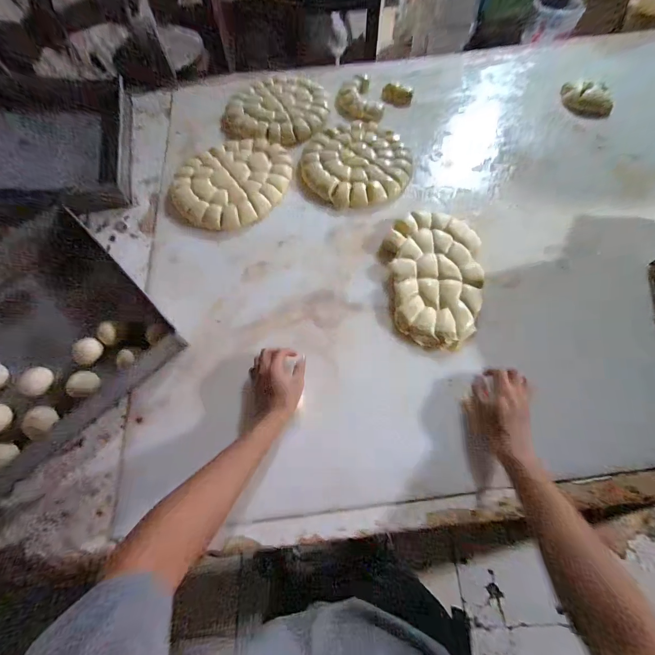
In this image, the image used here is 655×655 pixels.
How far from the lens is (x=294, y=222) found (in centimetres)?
68.2

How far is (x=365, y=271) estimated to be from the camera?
63.4cm

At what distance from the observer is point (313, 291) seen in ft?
2.009

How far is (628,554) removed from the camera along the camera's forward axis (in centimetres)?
111.0

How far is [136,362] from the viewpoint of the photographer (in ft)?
1.798

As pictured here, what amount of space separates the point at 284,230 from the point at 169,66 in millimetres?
727

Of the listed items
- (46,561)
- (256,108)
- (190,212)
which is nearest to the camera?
(46,561)

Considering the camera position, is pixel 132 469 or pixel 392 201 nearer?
pixel 132 469

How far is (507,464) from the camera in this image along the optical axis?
17.78 inches

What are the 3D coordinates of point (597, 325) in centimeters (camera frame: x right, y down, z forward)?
(56.1, -0.5, 65.2)

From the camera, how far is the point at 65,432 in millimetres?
515

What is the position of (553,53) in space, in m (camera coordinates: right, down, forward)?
(0.641, -0.778, 0.890)

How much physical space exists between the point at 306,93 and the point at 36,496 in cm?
102.9

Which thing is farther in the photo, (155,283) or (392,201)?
(392,201)

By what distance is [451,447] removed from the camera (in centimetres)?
50.7

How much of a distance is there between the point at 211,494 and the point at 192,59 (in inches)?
49.43

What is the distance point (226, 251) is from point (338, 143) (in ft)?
1.254

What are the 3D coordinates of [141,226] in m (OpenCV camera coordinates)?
(-0.417, -0.227, 0.700)

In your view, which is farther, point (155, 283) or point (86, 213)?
point (86, 213)

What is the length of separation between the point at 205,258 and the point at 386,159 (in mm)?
476

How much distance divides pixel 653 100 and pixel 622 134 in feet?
0.290

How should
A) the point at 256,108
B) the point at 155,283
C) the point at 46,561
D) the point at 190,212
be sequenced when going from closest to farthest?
the point at 46,561 < the point at 155,283 < the point at 190,212 < the point at 256,108

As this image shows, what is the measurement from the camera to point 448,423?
1.706 ft
